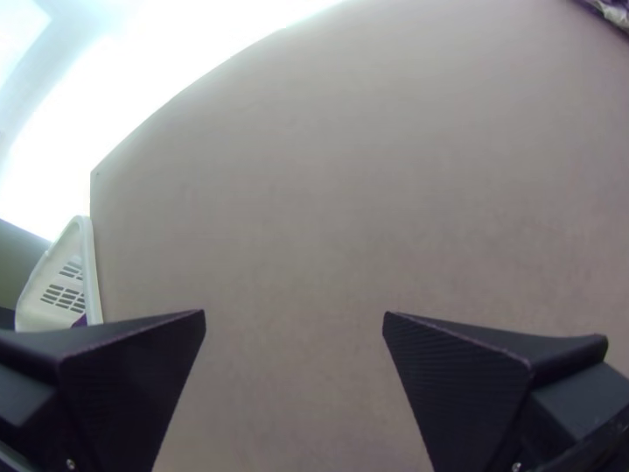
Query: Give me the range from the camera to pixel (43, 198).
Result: 52.2 centimetres.
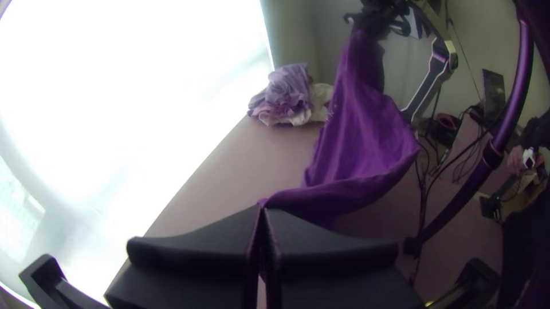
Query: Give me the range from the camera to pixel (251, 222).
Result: 7.5 centimetres.
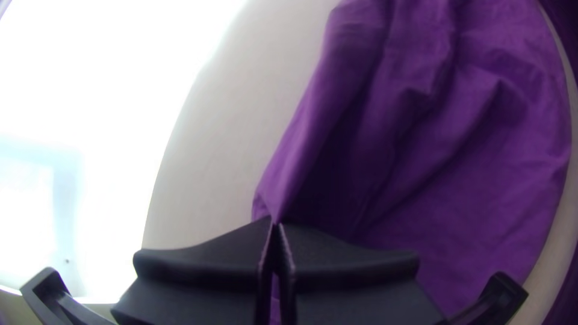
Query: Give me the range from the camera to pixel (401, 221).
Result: 11.2 centimetres.
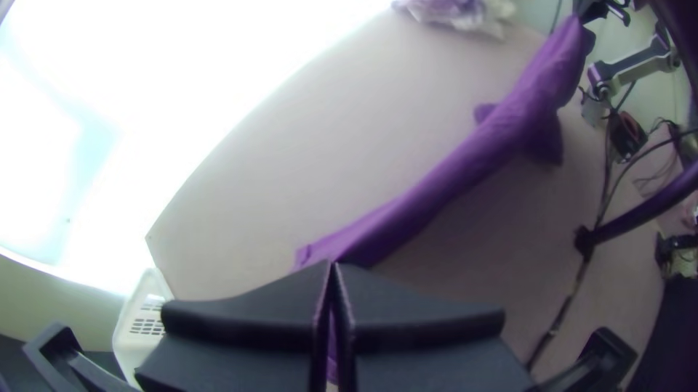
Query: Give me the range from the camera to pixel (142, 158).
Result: 54.0 centimetres.
